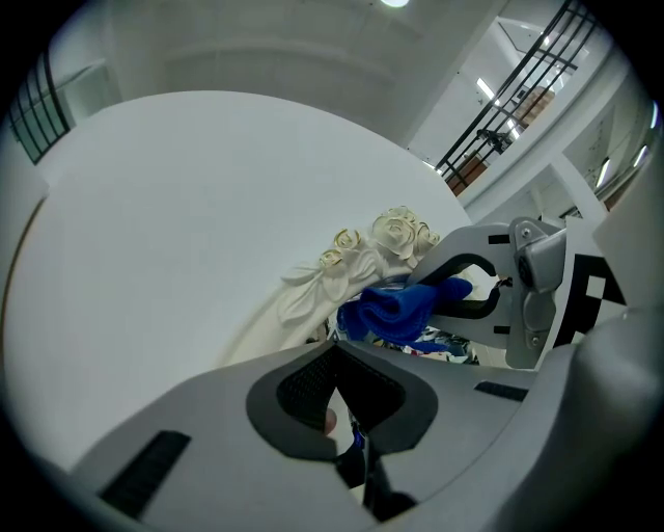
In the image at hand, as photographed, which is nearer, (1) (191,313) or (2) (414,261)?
(1) (191,313)

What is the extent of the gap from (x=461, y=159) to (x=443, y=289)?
10.336ft

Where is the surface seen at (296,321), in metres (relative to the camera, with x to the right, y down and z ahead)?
(-0.029, 0.046, 0.116)

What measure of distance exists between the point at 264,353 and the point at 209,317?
0.055 m

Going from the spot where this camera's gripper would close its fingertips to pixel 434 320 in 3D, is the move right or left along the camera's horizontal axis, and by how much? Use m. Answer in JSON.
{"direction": "right", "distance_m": 0.086}

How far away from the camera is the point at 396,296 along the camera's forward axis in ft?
0.377

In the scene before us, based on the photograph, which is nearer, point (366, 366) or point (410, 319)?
point (366, 366)

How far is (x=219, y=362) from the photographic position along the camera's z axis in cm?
9.0

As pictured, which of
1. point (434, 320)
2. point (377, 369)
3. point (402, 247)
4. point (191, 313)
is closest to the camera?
point (377, 369)

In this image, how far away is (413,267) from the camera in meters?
0.180

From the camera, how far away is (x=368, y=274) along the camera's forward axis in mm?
153

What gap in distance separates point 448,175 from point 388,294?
3.166m

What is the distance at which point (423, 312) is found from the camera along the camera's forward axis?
11.9 centimetres

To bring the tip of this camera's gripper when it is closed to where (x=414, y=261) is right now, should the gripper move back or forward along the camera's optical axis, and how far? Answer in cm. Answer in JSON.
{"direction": "forward", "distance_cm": 7.0}

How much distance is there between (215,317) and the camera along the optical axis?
4.14 inches

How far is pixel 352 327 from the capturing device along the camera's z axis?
151 millimetres

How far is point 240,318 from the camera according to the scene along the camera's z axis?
110 mm

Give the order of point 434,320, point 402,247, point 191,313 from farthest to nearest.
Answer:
1. point 402,247
2. point 434,320
3. point 191,313

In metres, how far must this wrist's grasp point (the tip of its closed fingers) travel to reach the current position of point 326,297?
0.036

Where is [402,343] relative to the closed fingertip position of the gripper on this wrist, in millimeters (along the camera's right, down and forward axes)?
(48, 13, 4)

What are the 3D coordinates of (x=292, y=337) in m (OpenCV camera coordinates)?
(-0.032, 0.058, 0.113)

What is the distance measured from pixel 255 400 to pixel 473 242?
0.157 meters

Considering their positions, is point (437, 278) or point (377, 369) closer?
point (377, 369)

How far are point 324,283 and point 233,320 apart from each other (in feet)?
0.266

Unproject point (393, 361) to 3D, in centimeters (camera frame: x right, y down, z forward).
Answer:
(3.0, 4.9, 6.7)

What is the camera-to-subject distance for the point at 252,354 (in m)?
0.098

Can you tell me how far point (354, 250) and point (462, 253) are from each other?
0.092m
